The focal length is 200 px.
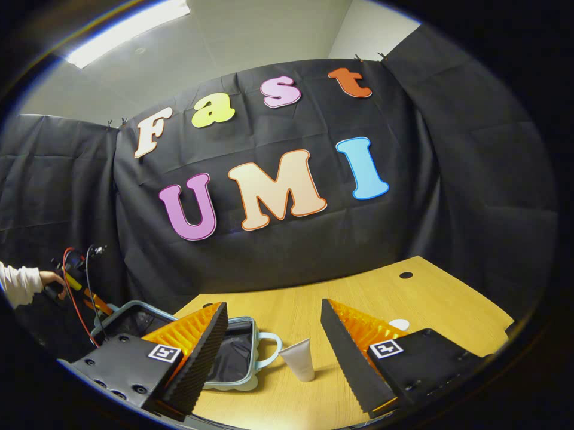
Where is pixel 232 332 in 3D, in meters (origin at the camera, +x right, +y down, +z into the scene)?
(-0.163, 0.414, 0.470)

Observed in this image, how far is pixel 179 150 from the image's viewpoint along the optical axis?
80.0cm

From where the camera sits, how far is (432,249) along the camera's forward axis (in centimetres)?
74.4

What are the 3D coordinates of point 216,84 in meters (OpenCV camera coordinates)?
(-0.390, -0.880, 0.814)

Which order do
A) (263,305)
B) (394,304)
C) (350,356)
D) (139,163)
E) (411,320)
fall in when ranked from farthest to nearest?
(139,163) > (263,305) > (394,304) > (411,320) > (350,356)

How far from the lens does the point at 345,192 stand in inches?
30.08

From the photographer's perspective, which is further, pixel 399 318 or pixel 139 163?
pixel 139 163

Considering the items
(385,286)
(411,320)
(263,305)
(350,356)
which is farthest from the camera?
(263,305)

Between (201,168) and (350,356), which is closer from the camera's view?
(350,356)

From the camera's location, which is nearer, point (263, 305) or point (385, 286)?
point (385, 286)

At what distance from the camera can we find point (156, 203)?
0.795 m

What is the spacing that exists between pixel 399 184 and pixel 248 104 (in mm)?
846

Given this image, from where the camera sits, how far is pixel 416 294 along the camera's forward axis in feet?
1.585

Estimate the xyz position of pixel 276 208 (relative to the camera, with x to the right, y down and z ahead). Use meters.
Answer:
(-0.042, -0.032, 0.781)

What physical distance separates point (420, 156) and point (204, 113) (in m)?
1.131

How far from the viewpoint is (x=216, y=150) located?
2.642 feet

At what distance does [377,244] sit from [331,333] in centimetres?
74.8

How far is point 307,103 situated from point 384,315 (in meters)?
1.043

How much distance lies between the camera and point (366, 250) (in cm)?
76.8

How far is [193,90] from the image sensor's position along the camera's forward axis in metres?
0.816

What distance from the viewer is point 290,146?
79.5 cm

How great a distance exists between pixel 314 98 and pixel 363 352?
3.398 ft

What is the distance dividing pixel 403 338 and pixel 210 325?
117mm
